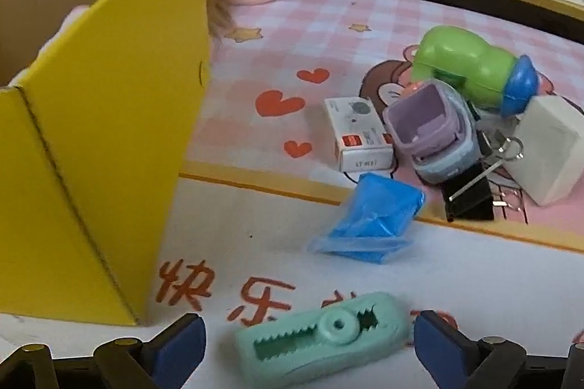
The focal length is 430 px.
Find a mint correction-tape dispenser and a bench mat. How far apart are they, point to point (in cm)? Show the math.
Mint correction-tape dispenser: at (322, 341), depth ≈ 15.4 cm
Bench mat: at (511, 280), depth ≈ 19.1 cm
Difference across the image ≈ 9.4 cm
Depth difference = 19.1 - 15.4 = 3.7 cm
Distance = √(difference across the image² + depth difference²) = √(9.4² + 3.7²) = 10.1 cm
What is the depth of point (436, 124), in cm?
20.2
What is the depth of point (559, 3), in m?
0.41
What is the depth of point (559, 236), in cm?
21.1
